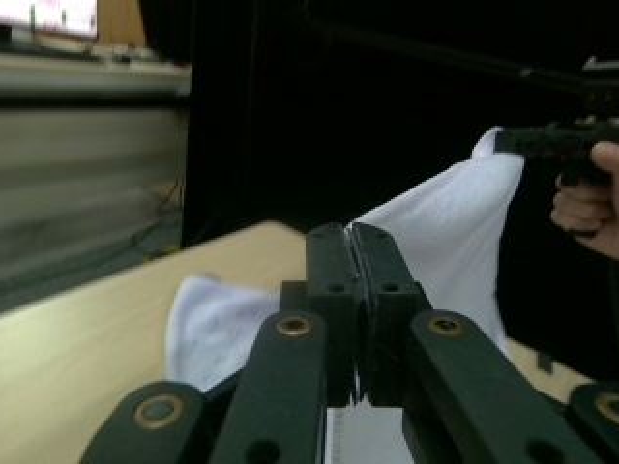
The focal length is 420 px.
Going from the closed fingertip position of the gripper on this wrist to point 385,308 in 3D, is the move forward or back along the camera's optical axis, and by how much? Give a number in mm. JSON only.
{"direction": "back", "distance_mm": 35}

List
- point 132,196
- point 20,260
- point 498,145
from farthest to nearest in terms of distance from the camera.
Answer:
point 132,196 > point 20,260 > point 498,145

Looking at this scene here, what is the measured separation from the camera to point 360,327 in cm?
8.4

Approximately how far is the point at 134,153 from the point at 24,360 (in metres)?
1.495

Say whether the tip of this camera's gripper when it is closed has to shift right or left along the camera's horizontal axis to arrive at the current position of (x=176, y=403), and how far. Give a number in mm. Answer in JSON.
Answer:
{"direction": "left", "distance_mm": 27}

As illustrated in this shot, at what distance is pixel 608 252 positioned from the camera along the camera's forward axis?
41.8 cm

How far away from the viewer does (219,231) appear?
169.2 centimetres

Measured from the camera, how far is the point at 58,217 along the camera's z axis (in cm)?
193.9

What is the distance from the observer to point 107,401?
15.23 inches

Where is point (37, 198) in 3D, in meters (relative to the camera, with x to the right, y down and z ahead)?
(-0.962, -0.120, 1.469)

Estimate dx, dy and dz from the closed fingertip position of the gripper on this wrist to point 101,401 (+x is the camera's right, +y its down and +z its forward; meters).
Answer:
(-0.202, 0.150, 0.272)

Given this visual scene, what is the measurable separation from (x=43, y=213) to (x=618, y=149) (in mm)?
2172

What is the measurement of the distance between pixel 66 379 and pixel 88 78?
133.3 centimetres

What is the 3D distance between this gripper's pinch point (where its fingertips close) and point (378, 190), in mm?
1297

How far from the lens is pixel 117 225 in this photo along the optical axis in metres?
1.994

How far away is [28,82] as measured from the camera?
1.264 metres

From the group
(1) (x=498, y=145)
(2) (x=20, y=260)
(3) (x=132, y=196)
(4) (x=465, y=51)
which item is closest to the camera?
(1) (x=498, y=145)

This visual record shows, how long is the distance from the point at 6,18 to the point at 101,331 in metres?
1.488

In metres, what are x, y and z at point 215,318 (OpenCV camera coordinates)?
(-0.116, 0.107, 0.520)

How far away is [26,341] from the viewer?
0.427 m

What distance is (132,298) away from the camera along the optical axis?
0.522 metres

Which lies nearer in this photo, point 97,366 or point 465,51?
point 97,366

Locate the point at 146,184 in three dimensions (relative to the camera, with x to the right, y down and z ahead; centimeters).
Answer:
(-73.5, -21.3, 188.1)

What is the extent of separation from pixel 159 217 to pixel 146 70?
2.585 ft

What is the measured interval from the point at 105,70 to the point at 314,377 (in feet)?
5.543

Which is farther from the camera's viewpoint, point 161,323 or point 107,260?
point 107,260

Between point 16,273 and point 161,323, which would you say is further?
point 16,273
